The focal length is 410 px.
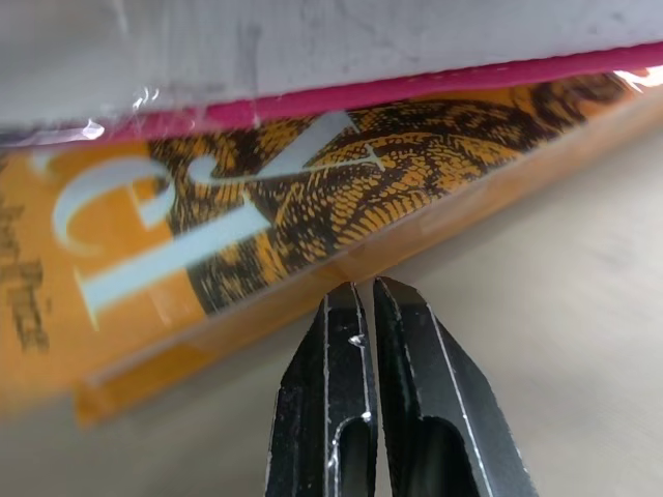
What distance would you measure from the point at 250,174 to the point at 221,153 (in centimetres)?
1.0

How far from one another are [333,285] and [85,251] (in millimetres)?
59

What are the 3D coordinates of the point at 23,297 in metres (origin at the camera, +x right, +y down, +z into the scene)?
(-0.067, 0.011, 0.089)

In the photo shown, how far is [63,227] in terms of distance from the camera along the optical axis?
9.8cm

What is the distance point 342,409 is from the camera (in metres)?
0.06

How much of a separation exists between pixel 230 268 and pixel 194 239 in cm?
1.2

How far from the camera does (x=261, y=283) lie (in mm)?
89

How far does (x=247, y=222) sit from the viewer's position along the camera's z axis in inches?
3.73

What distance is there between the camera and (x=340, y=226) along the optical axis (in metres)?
0.09

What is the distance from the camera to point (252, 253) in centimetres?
9.2

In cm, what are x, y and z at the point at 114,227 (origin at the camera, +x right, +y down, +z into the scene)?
(-5.1, -0.5, 9.7)

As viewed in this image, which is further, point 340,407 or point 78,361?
point 78,361

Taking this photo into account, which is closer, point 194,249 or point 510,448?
point 510,448

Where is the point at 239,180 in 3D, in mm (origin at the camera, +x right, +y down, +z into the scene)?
(-21, -17, 100)

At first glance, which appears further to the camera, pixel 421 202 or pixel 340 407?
pixel 421 202

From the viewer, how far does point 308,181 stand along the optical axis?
0.10 metres

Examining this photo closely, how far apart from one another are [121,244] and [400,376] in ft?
0.23

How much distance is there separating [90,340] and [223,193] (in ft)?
0.14

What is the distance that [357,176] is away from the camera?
3.89 inches

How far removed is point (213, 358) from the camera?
0.342 ft

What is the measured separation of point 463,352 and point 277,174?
0.06 meters
